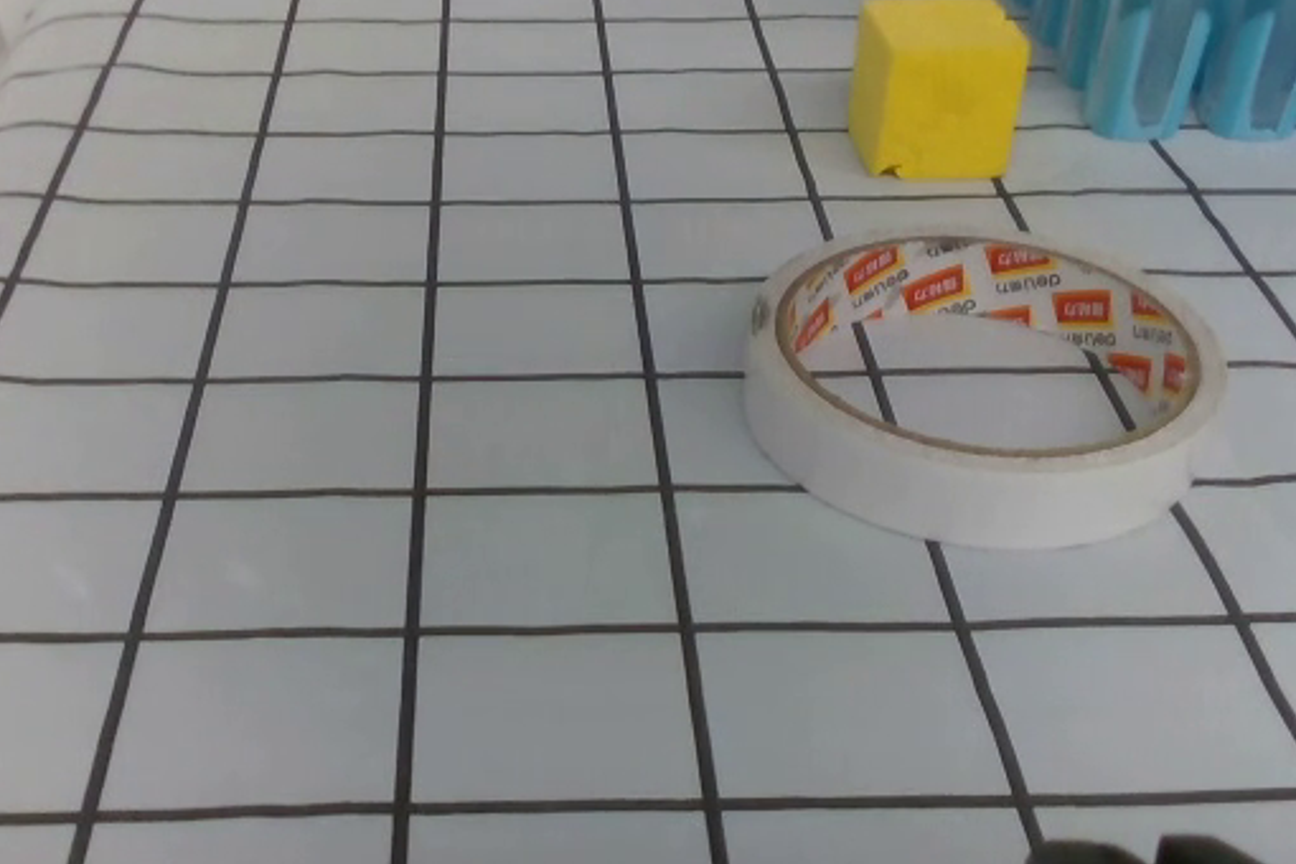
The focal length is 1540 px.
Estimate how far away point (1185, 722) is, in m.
0.27
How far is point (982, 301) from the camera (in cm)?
36.7
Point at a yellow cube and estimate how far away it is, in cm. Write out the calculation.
Location: (941, 62)
Opposite edges: (852, 86), (1022, 86)
Apparent size = 1022 - 852 = 170 px
Actual size ≈ 4.7 cm
Distance = focal length × actual size / apparent size = 1540 × 4.7 / 170 = 42.6 cm
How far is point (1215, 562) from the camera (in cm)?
29.9
